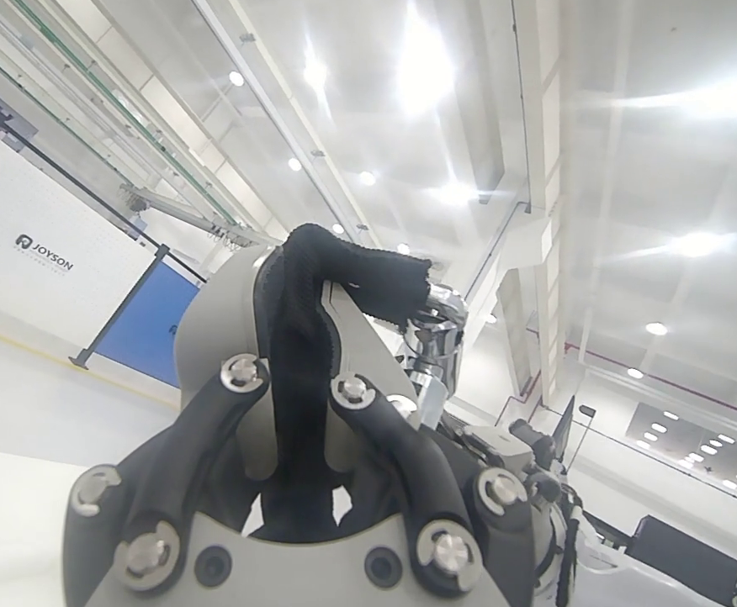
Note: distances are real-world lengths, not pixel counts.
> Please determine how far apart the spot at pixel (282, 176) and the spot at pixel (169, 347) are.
My estimate is 3.29 m.
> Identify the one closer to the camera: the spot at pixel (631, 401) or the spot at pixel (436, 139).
It's the spot at pixel (436, 139).
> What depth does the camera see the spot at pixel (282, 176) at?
Close to 5.72 m.
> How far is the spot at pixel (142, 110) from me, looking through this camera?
Approximately 5.07 m.
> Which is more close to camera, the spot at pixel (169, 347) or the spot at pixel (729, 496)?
The spot at pixel (169, 347) is closer to the camera.
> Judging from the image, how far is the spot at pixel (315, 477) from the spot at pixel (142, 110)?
Somewhere around 6.47 m.
